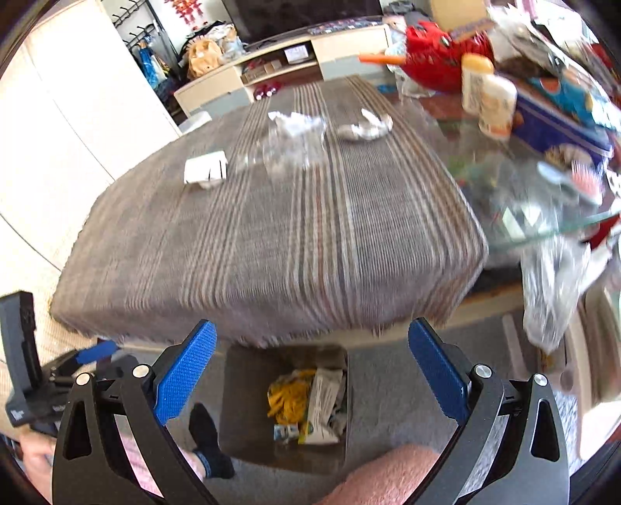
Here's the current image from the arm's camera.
The distance between the camera and the spot at pixel column 249, row 97 comes out to 133.9 cm.
The spot at pixel column 221, row 269 lies at roughly 22.8 cm from the camera.
Measured from the camera, the closer of the spot at pixel column 315, row 310 and the white carton at column 205, row 168 is the spot at pixel column 315, row 310.
The crumpled paper at column 365, row 126 lies at roughly 26.7 cm from the camera.
A string stretched from the crumpled paper at column 365, row 126 to the plaid cloth at column 271, row 217 would measure 16.6 cm.
From the camera, the spot at pixel column 366, row 346 is more distant than the spot at pixel column 282, row 281 by 29.8 cm.
Of the spot at pixel column 343, row 99 and the spot at pixel column 132, row 297, the one in front from the camera's view is the spot at pixel column 132, row 297.
